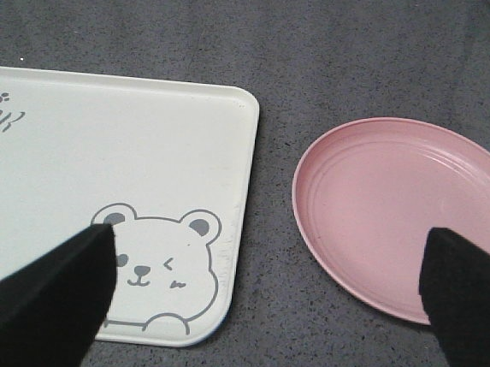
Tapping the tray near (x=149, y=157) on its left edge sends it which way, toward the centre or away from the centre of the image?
toward the centre
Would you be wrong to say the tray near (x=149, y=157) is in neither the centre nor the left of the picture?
yes
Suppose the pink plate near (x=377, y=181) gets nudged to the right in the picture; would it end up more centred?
no
